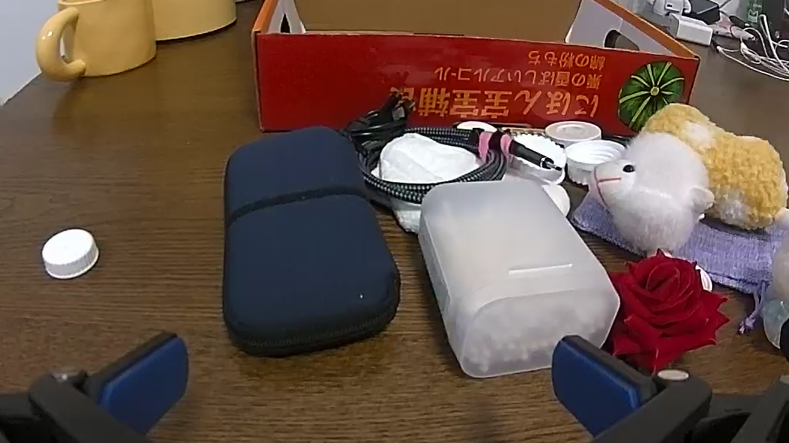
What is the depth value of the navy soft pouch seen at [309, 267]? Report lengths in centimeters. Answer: About 22.6cm
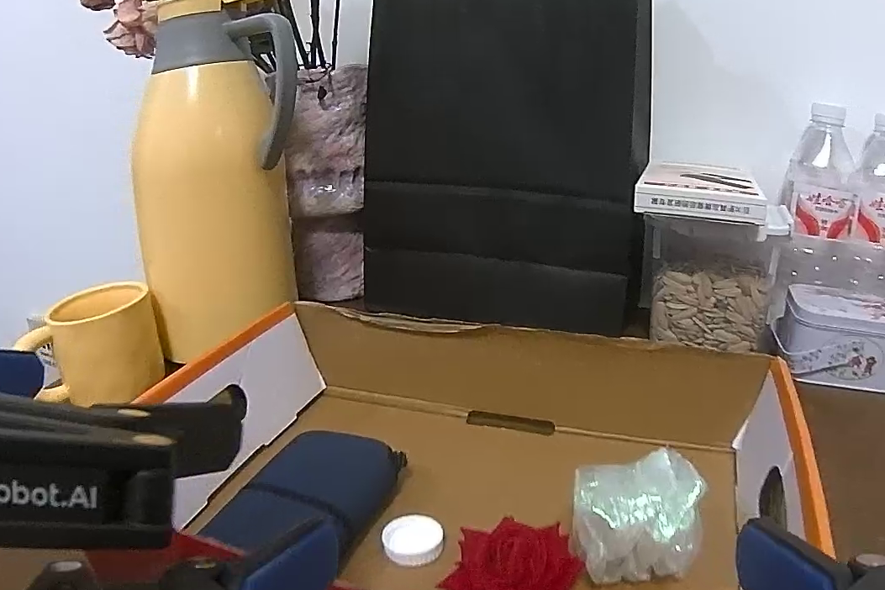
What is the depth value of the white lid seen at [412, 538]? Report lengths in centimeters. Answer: About 29.8cm
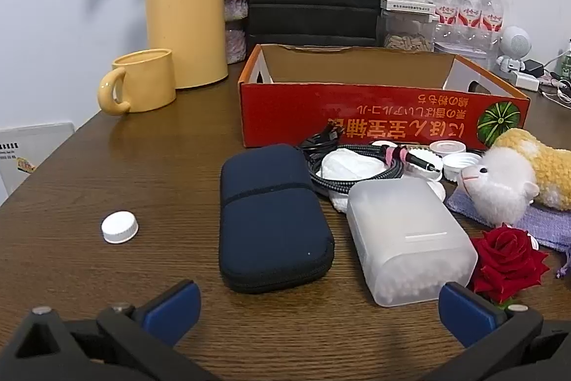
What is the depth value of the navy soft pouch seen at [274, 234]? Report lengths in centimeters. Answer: About 22.7cm
